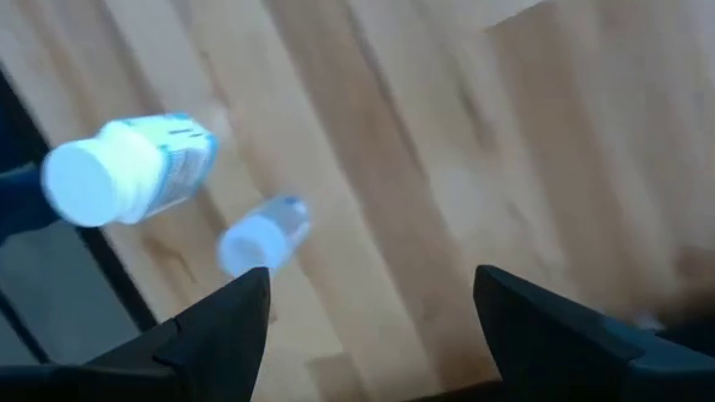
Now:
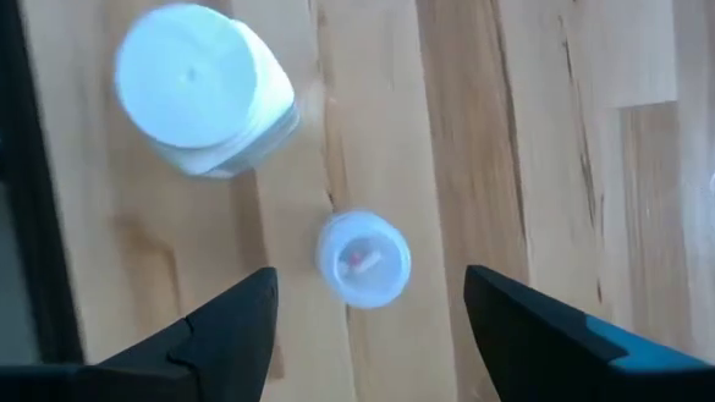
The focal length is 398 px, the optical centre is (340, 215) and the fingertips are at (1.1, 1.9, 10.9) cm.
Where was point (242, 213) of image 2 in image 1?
[209, 217]
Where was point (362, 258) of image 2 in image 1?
[294, 229]
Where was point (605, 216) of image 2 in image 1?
[499, 140]
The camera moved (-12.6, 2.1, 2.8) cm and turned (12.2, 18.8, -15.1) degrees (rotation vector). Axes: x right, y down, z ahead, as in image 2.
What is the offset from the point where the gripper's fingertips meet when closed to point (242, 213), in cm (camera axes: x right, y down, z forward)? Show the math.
In image 1: (209, 217)
Lens distortion: small
Corrected for the turn = (209, 217) rotated by (-12.2, -18.8, 15.1) degrees = (30, 250)
Shift in x = 30 - 242 = -212 px
Pixels from centre = 30 - 340 = -310 px
Depth = (focal length · move right - pixels from centre · move ahead) / shift = (398 · (-12.6) - (-310) · 2.8) / (-212) = (-5014.8 - (-868)) / (-212) = -4146.8 / (-212) = 19.6 cm
Right of the camera = (x - centre x) · depth / focal length = (242 - 340) · 19.6 / 398 = -4.8 cm
Down from the camera = (y - centre y) · depth / focal length = (213 - 215) · 19.6 / 398 = -0.1 cm
Offset = (right, down, depth) - fingertips = (-4.8, -0.1, 19.6) - (1.1, 1.9, 10.9) = (-5.9, -2.0, 8.7) cm
If I closed now, would that point be between the fingertips? no
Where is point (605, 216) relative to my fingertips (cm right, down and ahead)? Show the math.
In image 1: (499, 140)
Lens distortion: small
Corrected for the turn = (499, 140) rotated by (-12.2, -18.8, 15.1) degrees = (363, 252)
Shift in x = 363 - 605 = -242 px
Pixels from centre = 363 - 340 = 23 px
Depth = (focal length · move right - pixels from centre · move ahead) / shift = (398 · (-12.6) - 23 · 2.8) / (-242) = (-5014.8 - 64.4) / (-242) = -5079.2 / (-242) = 21.0 cm
Right of the camera ≈ 14.2 cm
Down from the camera ≈ 0.1 cm
Offset = (right, down, depth) - fingertips = (14.2, 0.1, 21.0) - (1.1, 1.9, 10.9) = (13.1, -1.8, 10.1) cm
If I closed now, would that point be between the fingertips? no
